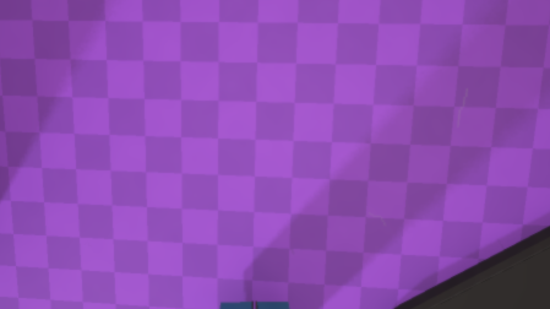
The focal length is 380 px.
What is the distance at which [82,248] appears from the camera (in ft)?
0.464

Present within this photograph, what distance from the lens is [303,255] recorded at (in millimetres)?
140

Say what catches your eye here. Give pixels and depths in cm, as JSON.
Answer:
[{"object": "phone", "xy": [542, 294], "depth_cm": 13.1}]

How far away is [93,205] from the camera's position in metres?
0.138

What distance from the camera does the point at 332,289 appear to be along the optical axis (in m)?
0.142

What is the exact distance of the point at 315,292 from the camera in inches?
5.60

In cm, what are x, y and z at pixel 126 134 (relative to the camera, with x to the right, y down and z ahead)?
(-5.3, -0.7, 13.3)

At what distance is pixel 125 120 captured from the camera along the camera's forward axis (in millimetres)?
132

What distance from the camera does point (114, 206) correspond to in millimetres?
138

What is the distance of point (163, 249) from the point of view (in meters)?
0.141
